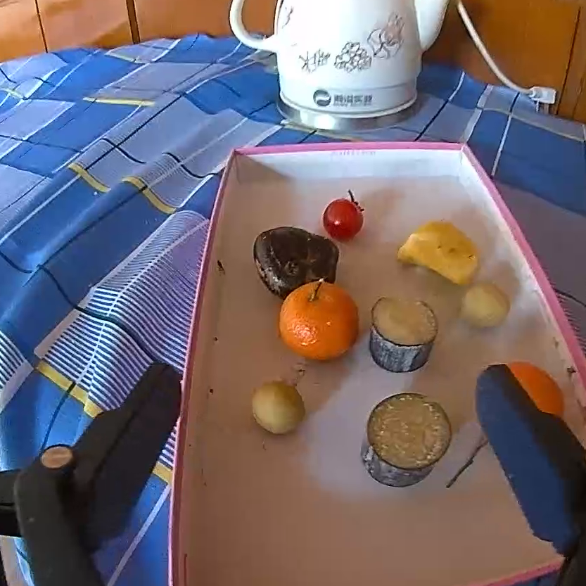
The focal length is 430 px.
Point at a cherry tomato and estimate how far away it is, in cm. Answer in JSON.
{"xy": [344, 213], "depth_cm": 27.3}
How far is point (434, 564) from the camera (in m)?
0.138
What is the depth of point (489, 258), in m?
0.270
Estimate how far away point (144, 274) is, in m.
0.243
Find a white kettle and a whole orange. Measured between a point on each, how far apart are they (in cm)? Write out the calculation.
White kettle: pixel (348, 41), depth ≈ 35.1 cm
Whole orange: pixel (316, 315), depth ≈ 19.7 cm
Offset across the image ≈ 21.5 cm
Depth offset = 35.1 − 19.7 = 15.4 cm
Total distance = √(offset across the image² + depth offset²) = √(21.5² + 15.4²) = 26.4 cm
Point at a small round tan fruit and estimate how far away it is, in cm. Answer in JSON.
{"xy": [278, 404], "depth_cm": 17.7}
